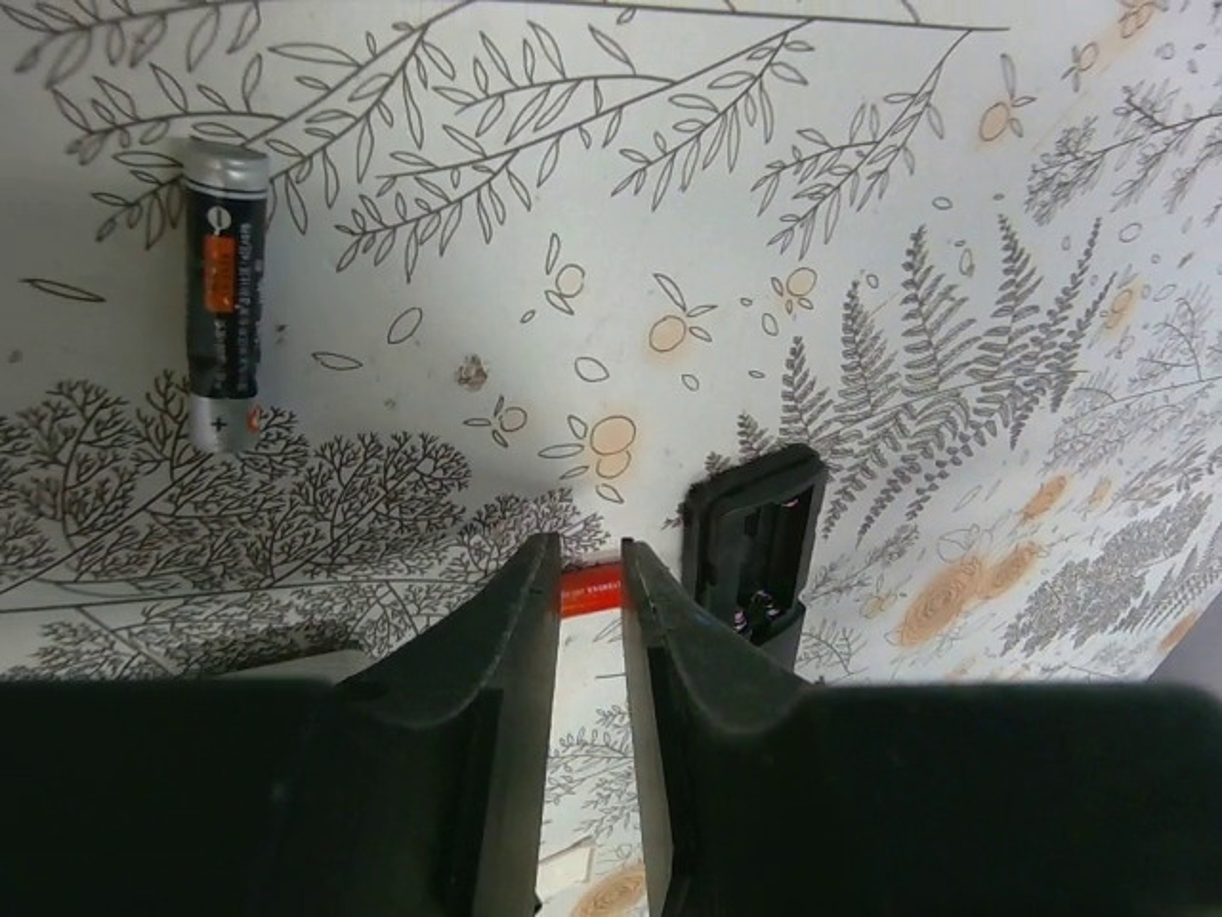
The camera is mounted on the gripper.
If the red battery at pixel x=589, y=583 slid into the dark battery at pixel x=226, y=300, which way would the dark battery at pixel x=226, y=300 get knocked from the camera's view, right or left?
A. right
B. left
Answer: B. left
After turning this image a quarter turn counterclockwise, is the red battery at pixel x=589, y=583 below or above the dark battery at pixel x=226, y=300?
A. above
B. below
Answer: A. above
